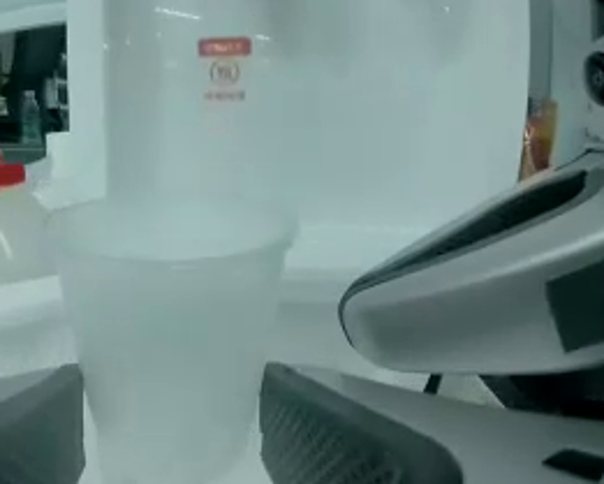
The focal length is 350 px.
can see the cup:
true
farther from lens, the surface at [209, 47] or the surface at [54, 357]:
the surface at [54, 357]
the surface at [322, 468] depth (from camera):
8 centimeters
